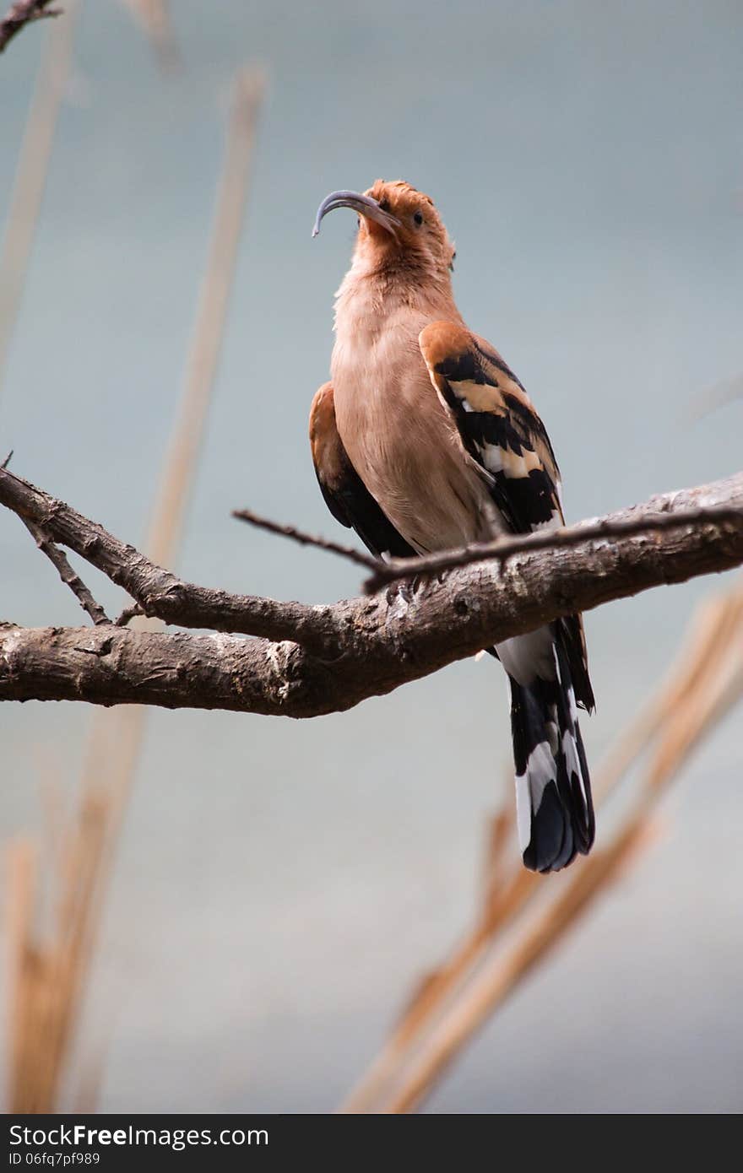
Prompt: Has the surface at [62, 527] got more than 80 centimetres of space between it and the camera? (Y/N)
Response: N

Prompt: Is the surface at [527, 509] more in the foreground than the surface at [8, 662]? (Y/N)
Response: N

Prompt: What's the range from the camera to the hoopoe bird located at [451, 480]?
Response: about 57.8 centimetres

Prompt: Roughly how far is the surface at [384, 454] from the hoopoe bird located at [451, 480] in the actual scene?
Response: about 2.5 centimetres

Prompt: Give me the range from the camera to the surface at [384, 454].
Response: about 57.9 centimetres

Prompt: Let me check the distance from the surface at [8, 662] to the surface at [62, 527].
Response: about 4.9 centimetres

